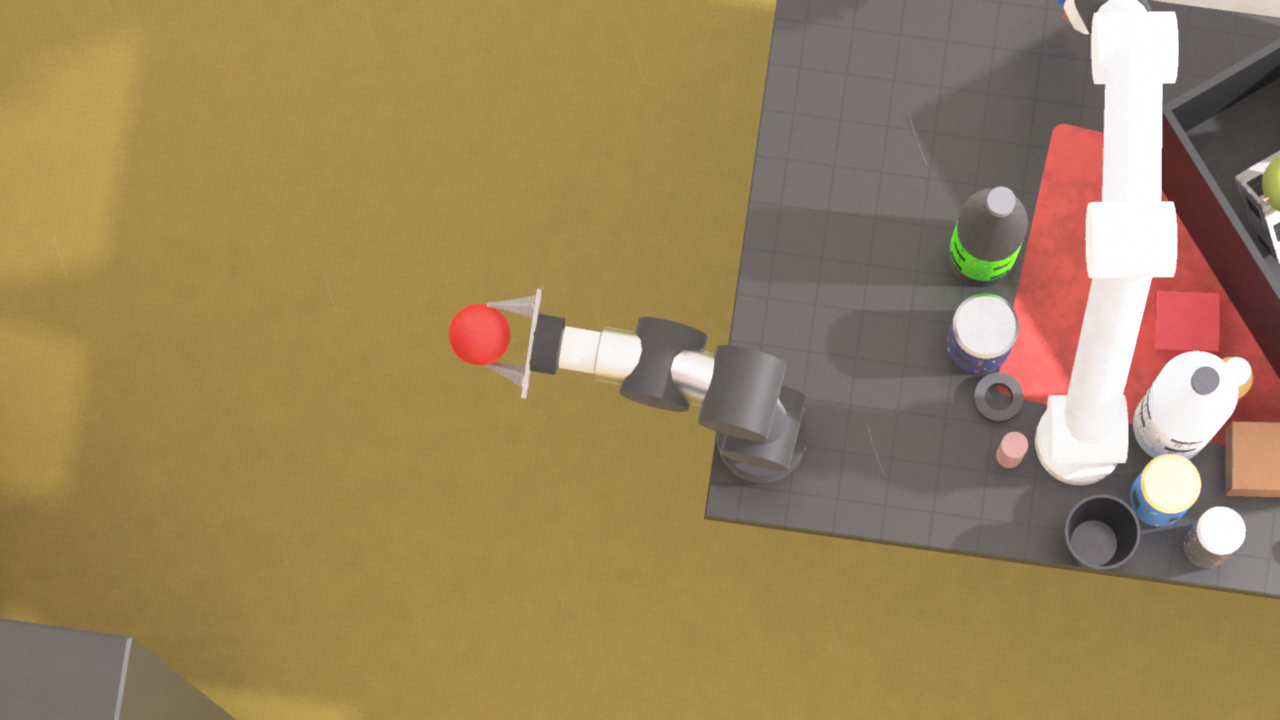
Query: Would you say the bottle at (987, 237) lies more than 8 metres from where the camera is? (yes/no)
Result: no
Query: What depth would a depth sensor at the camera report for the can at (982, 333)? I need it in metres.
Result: 4.61
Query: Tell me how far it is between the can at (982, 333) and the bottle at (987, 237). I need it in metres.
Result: 0.14
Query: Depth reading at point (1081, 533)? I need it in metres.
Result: 4.68
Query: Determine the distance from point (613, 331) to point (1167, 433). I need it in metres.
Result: 0.62
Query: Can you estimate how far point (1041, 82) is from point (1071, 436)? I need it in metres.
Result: 0.45
